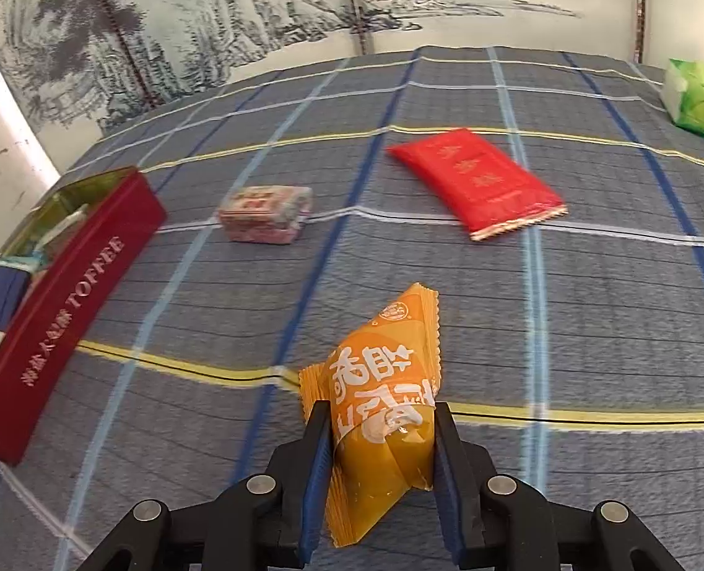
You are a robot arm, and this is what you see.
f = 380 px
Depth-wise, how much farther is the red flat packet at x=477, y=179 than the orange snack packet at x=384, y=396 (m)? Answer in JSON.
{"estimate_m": 0.104}

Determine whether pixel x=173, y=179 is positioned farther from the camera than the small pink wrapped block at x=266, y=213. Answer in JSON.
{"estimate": true}

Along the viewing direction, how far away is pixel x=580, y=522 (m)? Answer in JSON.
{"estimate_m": 0.059}

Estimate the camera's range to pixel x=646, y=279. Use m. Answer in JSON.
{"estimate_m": 0.144}

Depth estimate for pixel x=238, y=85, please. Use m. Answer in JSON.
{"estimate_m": 0.539}

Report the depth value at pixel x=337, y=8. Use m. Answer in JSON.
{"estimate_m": 0.545}

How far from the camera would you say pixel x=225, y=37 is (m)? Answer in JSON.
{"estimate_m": 0.601}

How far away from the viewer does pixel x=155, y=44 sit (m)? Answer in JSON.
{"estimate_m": 0.607}

